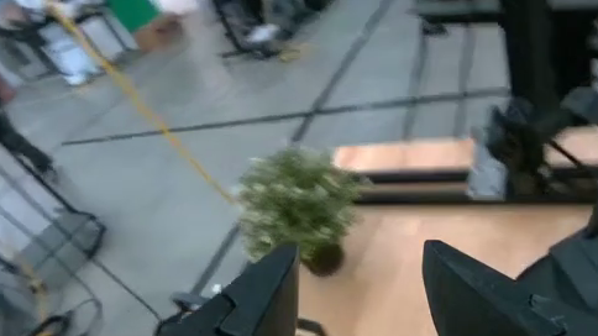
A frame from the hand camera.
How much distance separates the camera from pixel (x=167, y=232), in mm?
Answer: 2525mm
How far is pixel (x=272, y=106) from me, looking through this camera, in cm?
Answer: 335cm
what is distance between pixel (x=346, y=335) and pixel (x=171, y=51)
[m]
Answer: 6.12m
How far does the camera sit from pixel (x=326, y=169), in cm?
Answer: 54cm
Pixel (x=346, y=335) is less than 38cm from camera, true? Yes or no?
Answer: no
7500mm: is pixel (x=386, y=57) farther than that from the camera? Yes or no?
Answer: no
